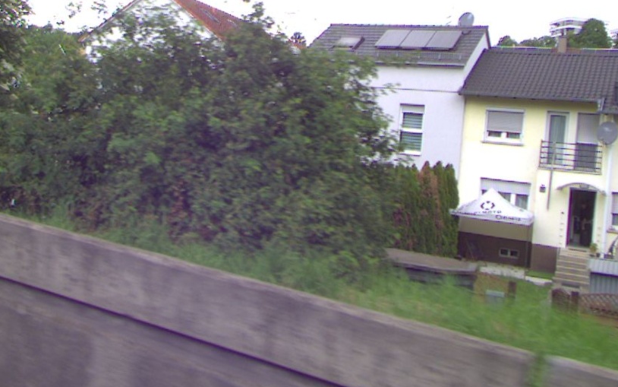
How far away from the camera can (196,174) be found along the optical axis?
251 inches

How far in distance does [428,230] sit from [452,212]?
372 cm

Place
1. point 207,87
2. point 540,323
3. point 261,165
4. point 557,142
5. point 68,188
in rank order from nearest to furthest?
point 261,165
point 207,87
point 68,188
point 540,323
point 557,142

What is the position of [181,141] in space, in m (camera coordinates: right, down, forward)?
(-1.14, -0.44, 6.56)

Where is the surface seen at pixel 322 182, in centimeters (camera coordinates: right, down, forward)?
(11, -10, 734)

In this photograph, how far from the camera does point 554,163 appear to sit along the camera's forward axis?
99.7 ft

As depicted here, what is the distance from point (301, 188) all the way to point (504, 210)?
79.5 feet

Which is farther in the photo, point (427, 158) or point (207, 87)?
point (427, 158)

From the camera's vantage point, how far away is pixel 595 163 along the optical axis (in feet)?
101

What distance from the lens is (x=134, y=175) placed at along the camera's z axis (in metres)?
6.08

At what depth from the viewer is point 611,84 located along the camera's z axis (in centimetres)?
3107

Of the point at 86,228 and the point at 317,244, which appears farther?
the point at 86,228

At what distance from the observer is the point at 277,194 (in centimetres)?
617

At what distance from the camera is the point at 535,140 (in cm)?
3143

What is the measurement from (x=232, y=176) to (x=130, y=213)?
89 cm

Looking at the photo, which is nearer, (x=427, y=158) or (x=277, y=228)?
(x=277, y=228)

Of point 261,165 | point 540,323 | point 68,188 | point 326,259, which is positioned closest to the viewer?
point 326,259

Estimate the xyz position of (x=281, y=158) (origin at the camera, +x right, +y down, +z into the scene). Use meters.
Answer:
(-0.25, -0.29, 6.42)

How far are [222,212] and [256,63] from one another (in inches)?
56.6

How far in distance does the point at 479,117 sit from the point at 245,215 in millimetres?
27523

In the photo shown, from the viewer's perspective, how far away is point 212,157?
6.43 meters

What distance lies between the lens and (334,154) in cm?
656

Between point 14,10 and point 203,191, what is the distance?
464 centimetres
